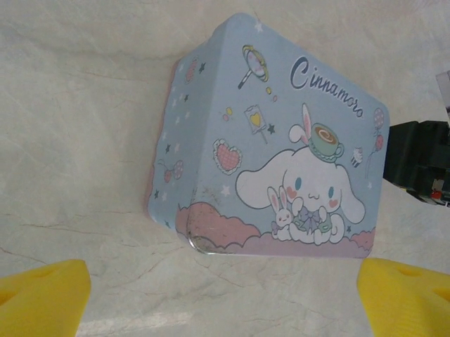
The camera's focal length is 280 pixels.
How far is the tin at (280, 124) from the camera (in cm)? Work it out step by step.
Actual span ≈ 12.7 cm
Endpoints: (251, 254), (298, 47)
Span in pixels = √((298 - 251)² + (254 - 47)²) = 212 px
Distance from the camera = focal length · actual span / span in pixels = 280 · 12.7 / 212 = 16.8 cm
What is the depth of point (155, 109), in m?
0.198
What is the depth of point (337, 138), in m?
0.194
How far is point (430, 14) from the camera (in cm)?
45.1
